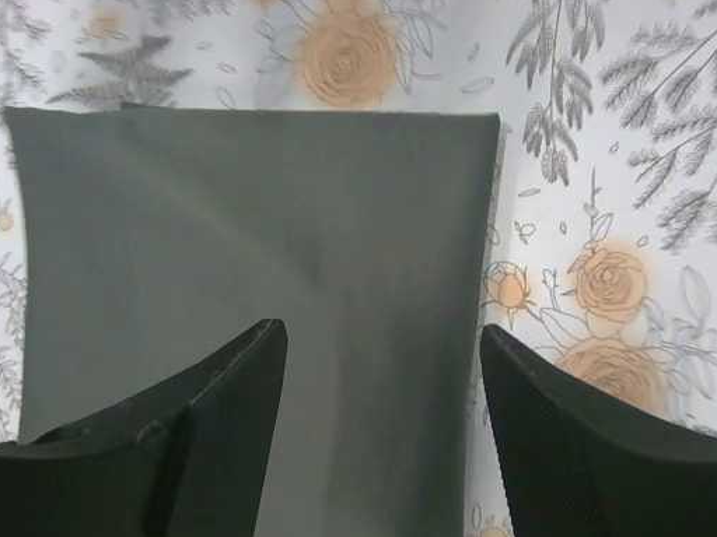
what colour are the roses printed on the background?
pale orange with dark outlines

How far away from the viewer does point [195, 358] sit (centimetres)? Round it.
~25 centimeters

How far from the spot seen at [255, 235] is point [171, 431] (centimetres)? Round it.
~17 centimeters

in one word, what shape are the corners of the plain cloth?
square

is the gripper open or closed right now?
it's open, with a wide gap between the two fingers.

Is point [171, 431] nearer to the camera than the spot seen at [255, 235], or the other way round?
point [171, 431]

